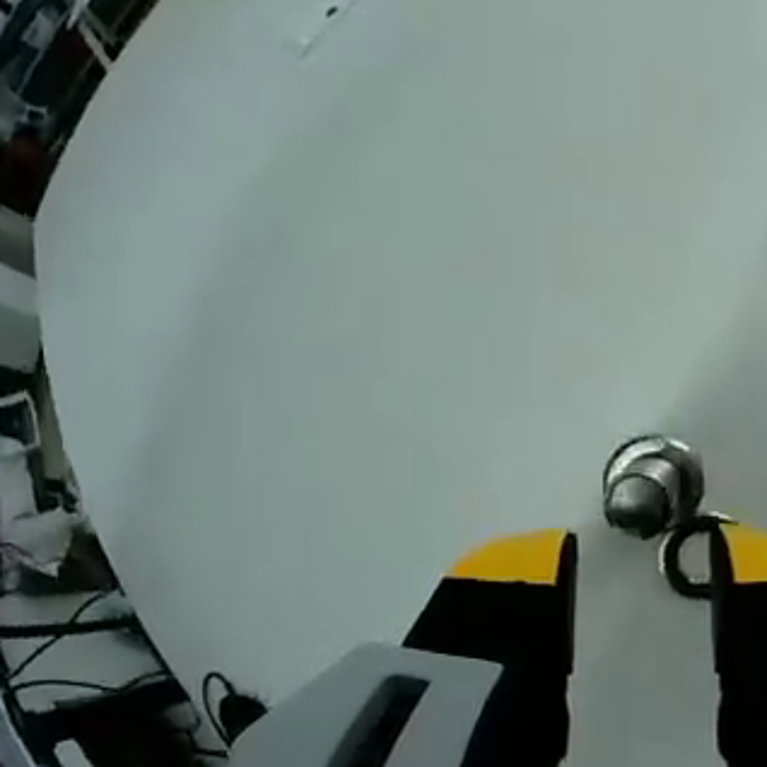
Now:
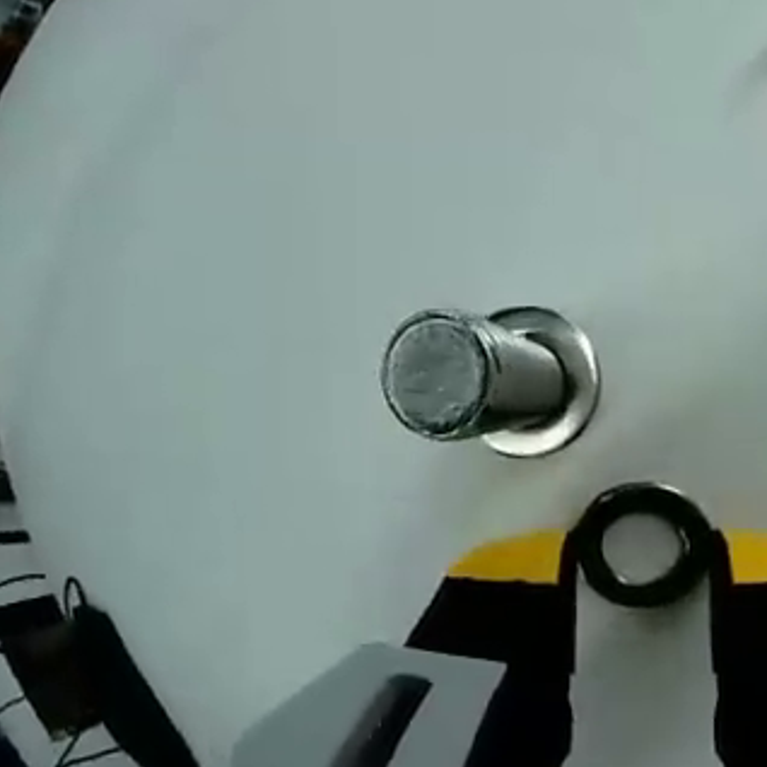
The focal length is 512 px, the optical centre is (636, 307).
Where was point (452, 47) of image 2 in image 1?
[537, 228]
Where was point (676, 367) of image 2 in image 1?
[745, 460]
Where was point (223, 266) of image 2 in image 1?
[370, 416]
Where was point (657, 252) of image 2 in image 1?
[723, 382]
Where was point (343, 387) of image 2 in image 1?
[503, 502]
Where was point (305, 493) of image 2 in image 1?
hidden
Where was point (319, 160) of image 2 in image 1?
[445, 329]
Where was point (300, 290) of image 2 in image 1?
[452, 434]
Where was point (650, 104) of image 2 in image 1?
[702, 269]
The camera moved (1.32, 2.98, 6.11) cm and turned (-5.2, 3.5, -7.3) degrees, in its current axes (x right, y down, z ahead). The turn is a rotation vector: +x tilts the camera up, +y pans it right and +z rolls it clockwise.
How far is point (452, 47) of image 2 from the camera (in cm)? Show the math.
Match in image 1: (537, 228)
Lens distortion: too large to triangulate
Estimated depth ≈ 15.2 cm
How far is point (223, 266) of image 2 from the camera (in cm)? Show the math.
Match in image 1: (370, 416)
Lens distortion: too large to triangulate
Estimated depth ≈ 14.2 cm
